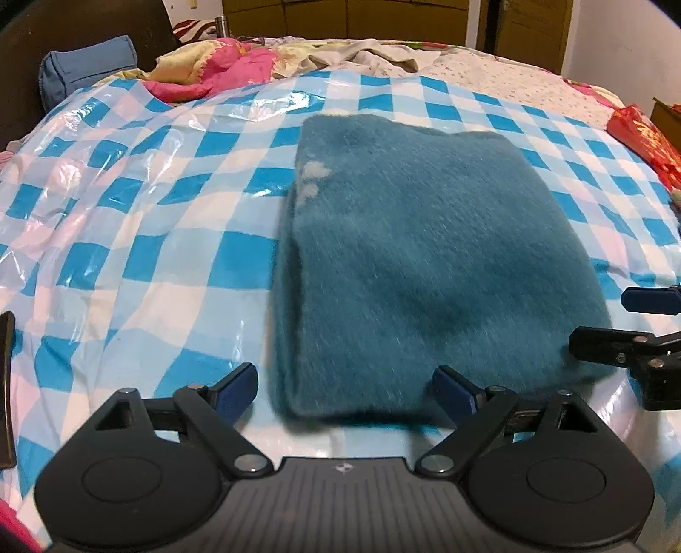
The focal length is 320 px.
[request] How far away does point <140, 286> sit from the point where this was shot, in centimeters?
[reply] Around 22 cm.
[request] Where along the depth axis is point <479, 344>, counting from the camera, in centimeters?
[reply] It's about 15 cm away.
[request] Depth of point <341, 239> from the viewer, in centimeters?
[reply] Estimated at 15 cm.
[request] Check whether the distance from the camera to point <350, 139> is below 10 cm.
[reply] no
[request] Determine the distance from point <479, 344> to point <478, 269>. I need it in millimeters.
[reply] I'd say 43 mm.
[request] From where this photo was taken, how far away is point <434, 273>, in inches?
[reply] 6 in.
